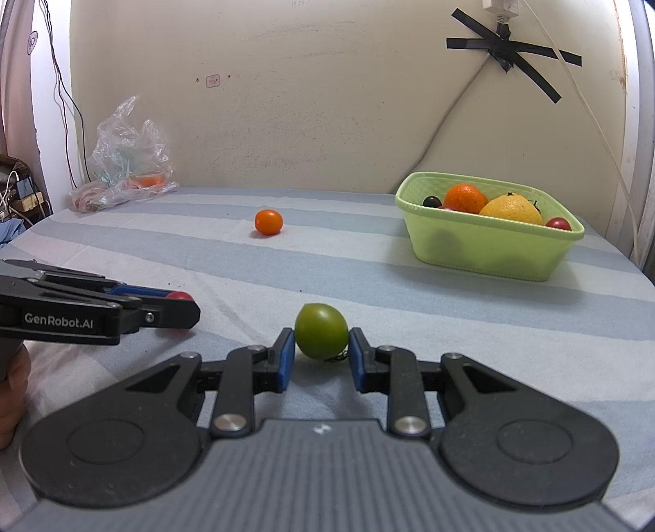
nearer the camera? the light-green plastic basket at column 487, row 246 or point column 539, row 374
Point column 539, row 374.
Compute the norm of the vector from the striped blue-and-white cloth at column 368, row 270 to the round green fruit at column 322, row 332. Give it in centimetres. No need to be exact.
12 cm.
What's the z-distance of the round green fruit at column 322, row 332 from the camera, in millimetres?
138 mm.
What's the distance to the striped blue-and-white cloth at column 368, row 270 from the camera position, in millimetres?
253 mm.
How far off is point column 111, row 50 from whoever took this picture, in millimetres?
506 mm.
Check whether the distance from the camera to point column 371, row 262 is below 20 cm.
No.
